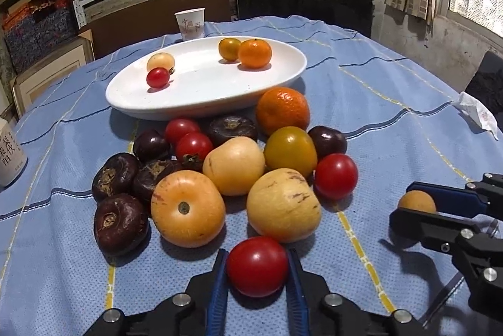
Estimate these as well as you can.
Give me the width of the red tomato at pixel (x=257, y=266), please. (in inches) 1.2in
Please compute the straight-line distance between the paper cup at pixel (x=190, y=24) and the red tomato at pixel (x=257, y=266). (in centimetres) 55.5cm
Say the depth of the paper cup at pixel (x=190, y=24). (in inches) 16.2in
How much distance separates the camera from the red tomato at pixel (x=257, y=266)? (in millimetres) 102mm
